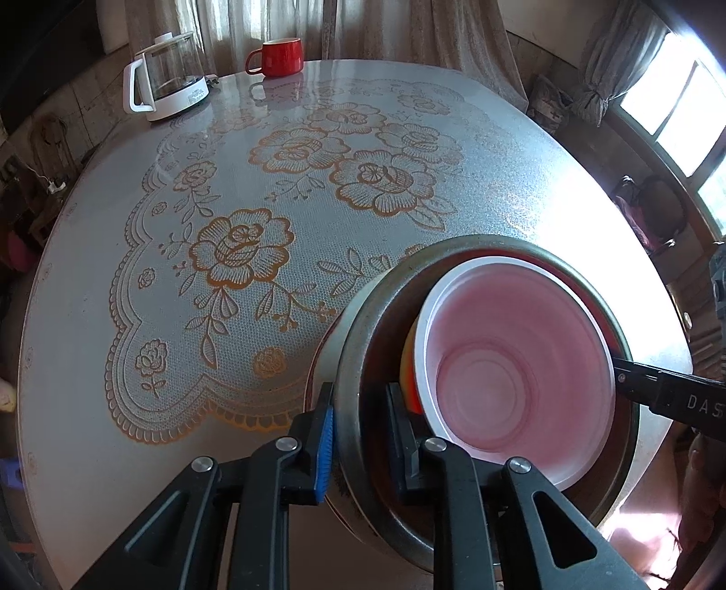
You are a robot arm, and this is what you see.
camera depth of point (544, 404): 0.131 m
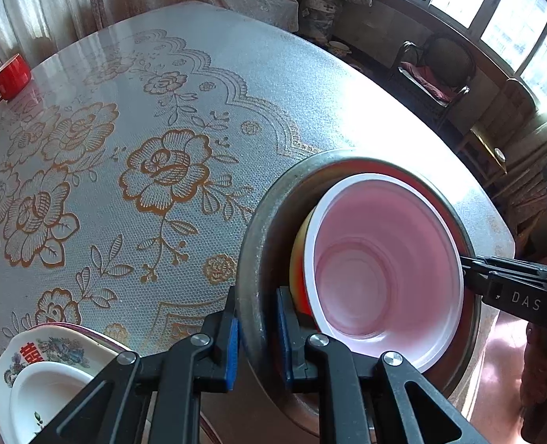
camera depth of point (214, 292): 0.159 m
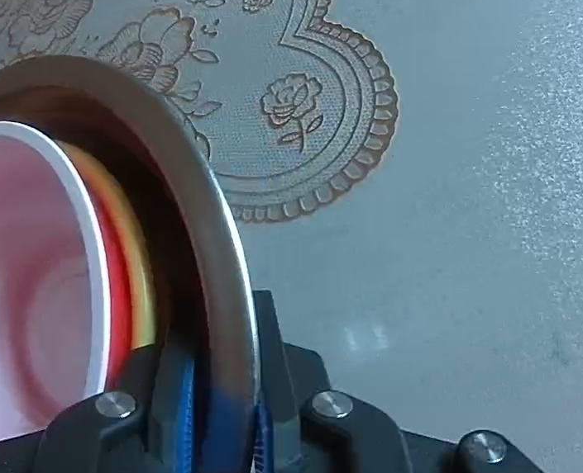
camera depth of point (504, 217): 0.196 m
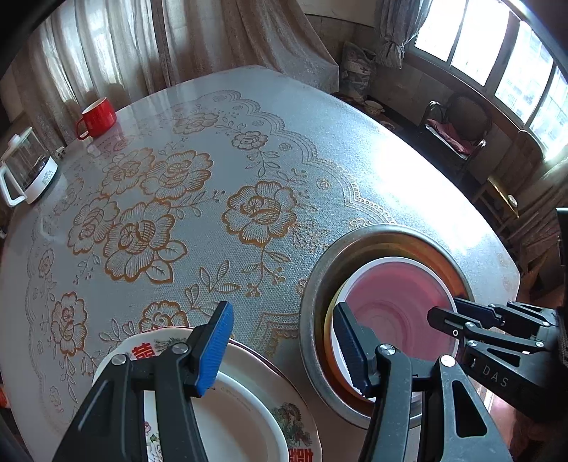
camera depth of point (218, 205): 0.252 m
